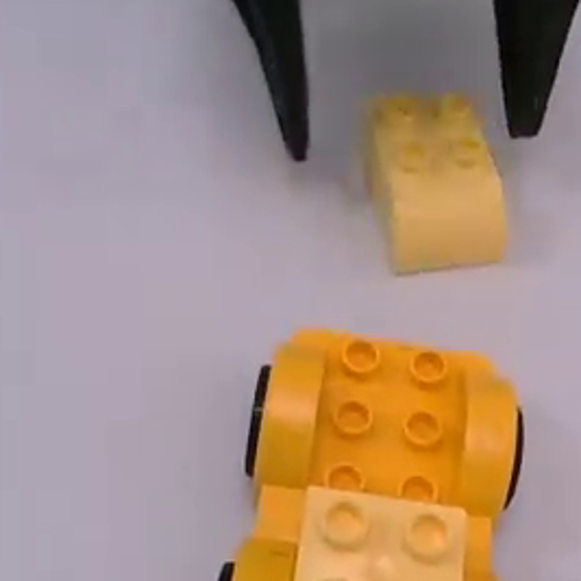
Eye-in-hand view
the small yellow block near <429, 166> est. width: 3.6 cm
the small yellow block near <429, 166> range from camera: 23.3 cm
